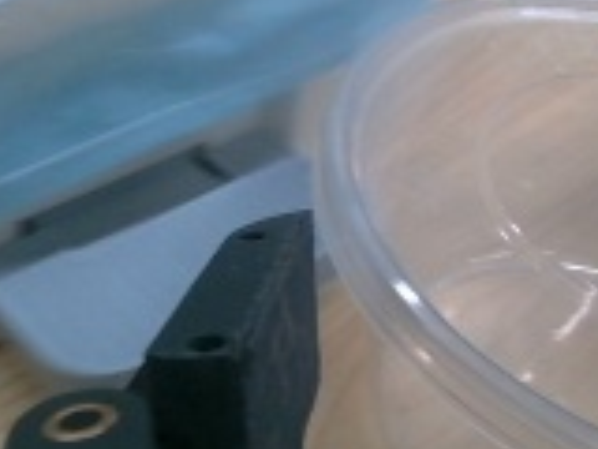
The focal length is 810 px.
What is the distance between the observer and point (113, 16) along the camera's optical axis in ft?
0.364

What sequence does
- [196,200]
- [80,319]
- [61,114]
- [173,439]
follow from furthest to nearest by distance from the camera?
[196,200], [80,319], [61,114], [173,439]

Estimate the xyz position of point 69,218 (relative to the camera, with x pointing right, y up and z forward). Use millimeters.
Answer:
(-41, 1, 155)

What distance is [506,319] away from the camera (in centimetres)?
17.2

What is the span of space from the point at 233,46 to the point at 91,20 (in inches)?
0.97

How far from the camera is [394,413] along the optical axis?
153 millimetres

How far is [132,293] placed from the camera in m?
0.145

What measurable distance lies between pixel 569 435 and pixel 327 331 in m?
0.099

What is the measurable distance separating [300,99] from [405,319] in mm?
88

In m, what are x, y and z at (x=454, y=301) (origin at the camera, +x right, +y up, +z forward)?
(0.034, -0.017, 0.173)

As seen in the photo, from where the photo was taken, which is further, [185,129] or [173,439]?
[185,129]

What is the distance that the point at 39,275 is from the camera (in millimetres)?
146

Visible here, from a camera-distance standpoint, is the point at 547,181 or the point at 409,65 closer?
the point at 409,65

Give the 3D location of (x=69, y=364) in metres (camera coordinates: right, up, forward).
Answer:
(-0.035, -0.022, 0.134)

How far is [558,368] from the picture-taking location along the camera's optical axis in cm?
16.6

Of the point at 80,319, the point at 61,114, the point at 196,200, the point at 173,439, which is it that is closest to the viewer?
the point at 173,439

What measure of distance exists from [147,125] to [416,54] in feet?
0.164

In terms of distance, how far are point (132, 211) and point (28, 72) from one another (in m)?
0.050

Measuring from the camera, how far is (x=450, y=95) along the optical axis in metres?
0.162

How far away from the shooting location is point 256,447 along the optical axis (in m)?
0.077

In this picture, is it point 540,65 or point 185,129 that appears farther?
point 540,65

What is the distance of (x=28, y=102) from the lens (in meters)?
0.115

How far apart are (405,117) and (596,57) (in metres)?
0.048
